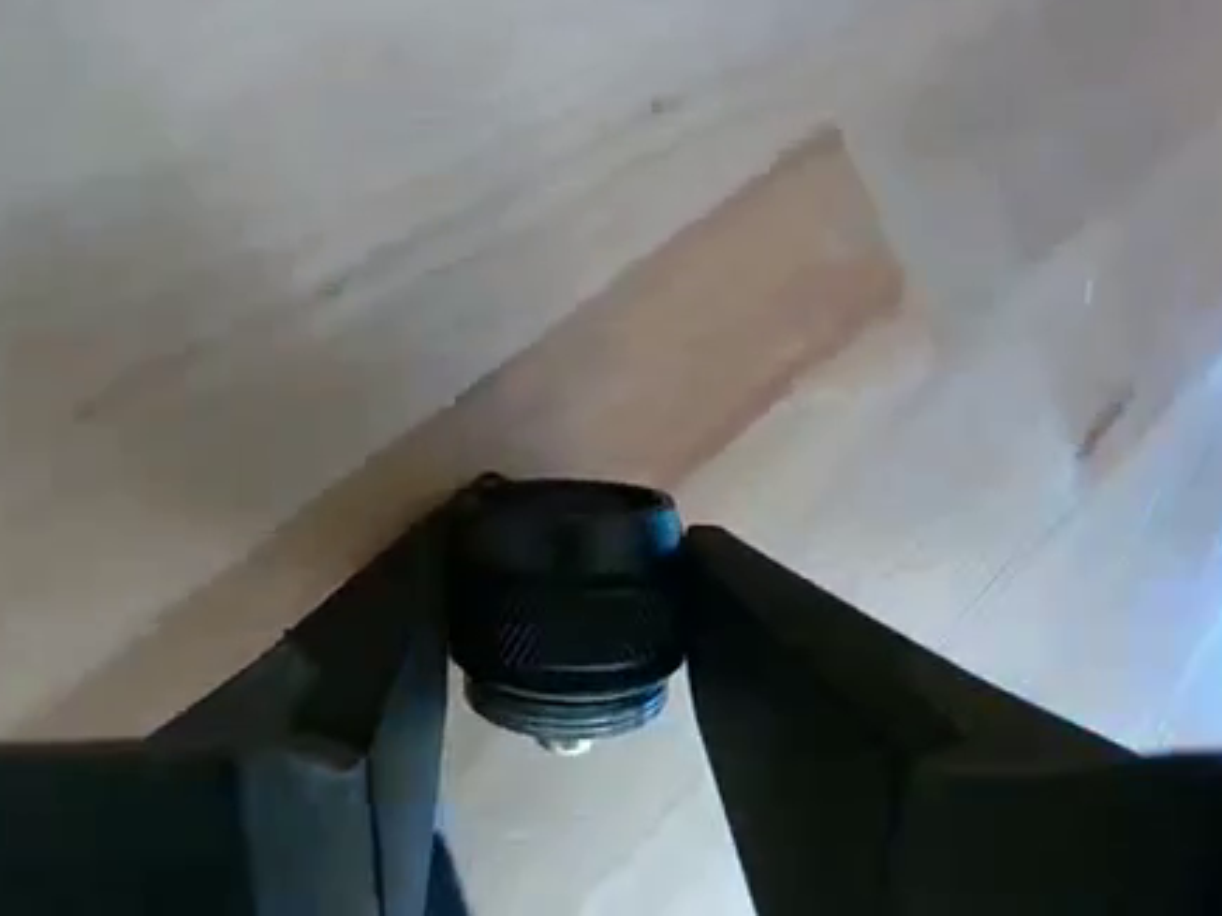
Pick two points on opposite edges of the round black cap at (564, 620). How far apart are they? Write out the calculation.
True size ≈ 2.9 cm
Edge pixels: (564, 479), (564, 751)
Apparent size = 751 - 479 = 272 px
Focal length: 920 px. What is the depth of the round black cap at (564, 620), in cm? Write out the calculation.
Depth = focal length × true size / apparent size = 920 × 2.9 / 272 = 9.8 cm
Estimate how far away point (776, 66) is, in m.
0.129
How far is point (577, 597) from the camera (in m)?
0.096
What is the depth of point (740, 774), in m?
0.087
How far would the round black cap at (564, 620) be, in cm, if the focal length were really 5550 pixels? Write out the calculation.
Depth = focal length × true size / apparent size = 5550 × 2.9 / 272 = 59.2 cm
